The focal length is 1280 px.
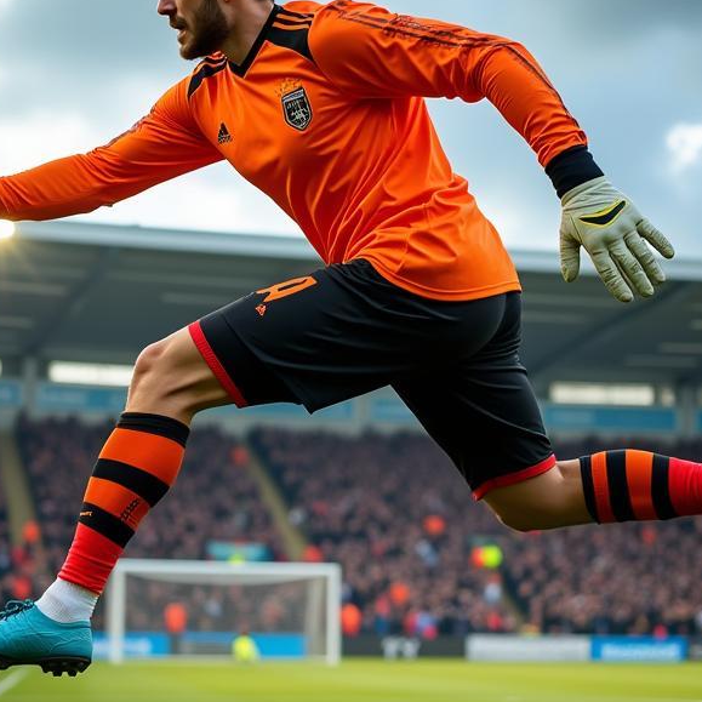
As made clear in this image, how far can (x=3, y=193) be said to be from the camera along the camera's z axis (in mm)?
4289

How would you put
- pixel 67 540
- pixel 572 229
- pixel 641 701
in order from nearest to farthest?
pixel 572 229
pixel 641 701
pixel 67 540

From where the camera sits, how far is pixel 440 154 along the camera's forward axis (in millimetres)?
3901

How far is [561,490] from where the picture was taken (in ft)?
13.8

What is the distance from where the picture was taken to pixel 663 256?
341 cm

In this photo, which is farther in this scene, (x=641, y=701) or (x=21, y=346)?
(x=21, y=346)

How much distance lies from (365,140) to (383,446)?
33843 mm

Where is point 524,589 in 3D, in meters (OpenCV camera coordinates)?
(4.50, 6.22, 33.39)

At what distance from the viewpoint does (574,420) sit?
38.5 metres

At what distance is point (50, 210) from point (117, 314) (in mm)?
28141

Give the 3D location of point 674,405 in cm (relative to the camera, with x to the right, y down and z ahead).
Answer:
(999, 170, 4015)

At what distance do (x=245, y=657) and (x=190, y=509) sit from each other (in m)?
5.63

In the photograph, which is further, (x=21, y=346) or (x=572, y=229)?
(x=21, y=346)

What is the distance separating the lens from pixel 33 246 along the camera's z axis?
87.4 ft

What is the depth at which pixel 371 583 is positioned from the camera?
32.2 meters

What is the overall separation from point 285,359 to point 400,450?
3405 cm

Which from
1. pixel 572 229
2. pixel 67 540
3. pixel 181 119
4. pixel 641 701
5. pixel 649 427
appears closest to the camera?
pixel 572 229

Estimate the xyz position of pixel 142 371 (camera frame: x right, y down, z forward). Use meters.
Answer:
(-0.59, 0.06, 3.57)

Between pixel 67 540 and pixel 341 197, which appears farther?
pixel 67 540

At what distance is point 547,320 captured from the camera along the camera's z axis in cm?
3317

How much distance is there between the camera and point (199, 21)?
3.84 meters

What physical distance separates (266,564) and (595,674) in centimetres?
952

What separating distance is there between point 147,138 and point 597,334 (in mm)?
31265
